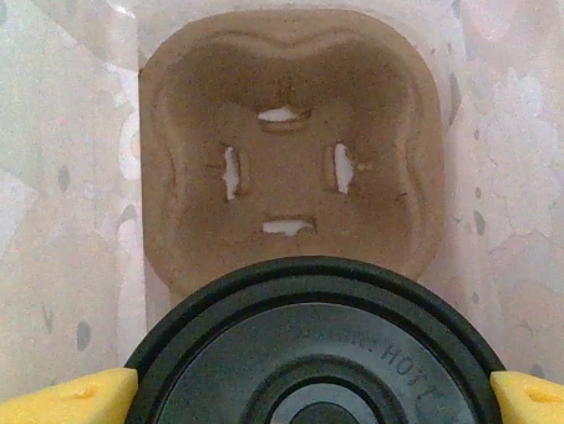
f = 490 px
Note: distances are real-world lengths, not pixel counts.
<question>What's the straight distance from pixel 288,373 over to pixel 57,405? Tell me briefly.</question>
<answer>Roughly 0.036 metres in a straight line.</answer>
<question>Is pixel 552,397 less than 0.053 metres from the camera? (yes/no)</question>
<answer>No.</answer>
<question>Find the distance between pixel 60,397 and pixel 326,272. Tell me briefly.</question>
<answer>Estimated: 0.048 metres.</answer>
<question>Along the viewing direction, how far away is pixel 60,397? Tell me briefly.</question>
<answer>Roughly 0.081 metres from the viewpoint.</answer>
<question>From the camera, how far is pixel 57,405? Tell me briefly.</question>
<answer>The camera is 0.077 metres from pixel 57,405.</answer>
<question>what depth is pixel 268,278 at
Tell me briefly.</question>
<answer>It's about 0.086 metres away.</answer>
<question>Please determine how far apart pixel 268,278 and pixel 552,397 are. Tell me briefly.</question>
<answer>About 0.050 metres apart.</answer>
